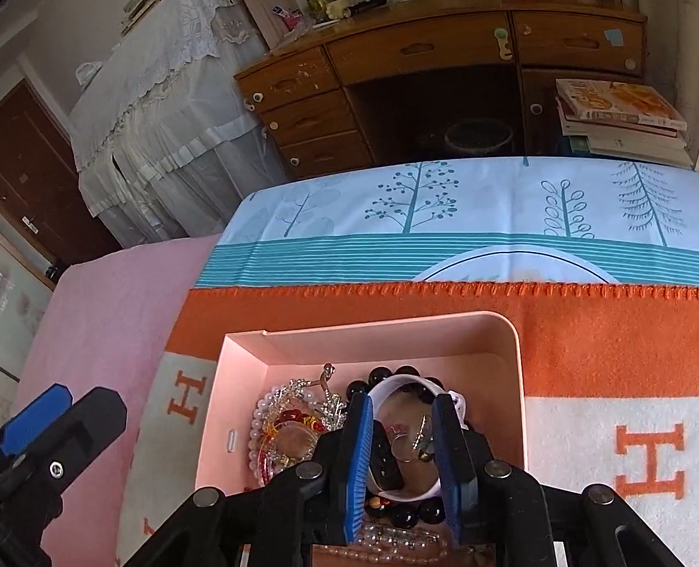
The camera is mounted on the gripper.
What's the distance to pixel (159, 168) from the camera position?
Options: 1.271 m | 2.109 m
1.271 m
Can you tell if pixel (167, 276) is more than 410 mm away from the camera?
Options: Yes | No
Yes
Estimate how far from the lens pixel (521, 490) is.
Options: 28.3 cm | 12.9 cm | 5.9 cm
5.9 cm
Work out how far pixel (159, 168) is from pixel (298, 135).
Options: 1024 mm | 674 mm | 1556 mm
674 mm
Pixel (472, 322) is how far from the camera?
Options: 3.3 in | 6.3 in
6.3 in
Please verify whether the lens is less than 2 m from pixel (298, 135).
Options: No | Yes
Yes
